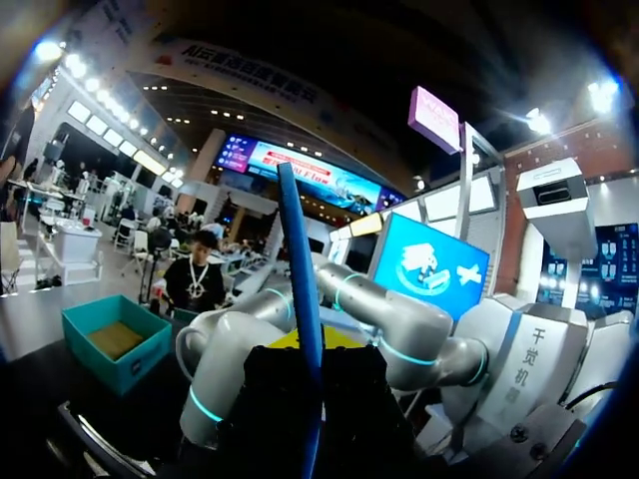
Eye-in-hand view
Report the depth value at the spot at (x=317, y=164). Answer: 6.56 m.
So how far away from us is the spot at (x=247, y=213) in this picture? Answer: Roughly 6.57 m from the viewpoint.
Could you estimate how far the spot at (x=356, y=256) is from the camera? Answer: 6.48 m or so.
what depth is the spot at (x=438, y=86) at Answer: About 2.44 m.
Is it the case that the spot at (x=247, y=183) is closer to the camera than the spot at (x=219, y=82)? Reply YES or NO. Answer: NO
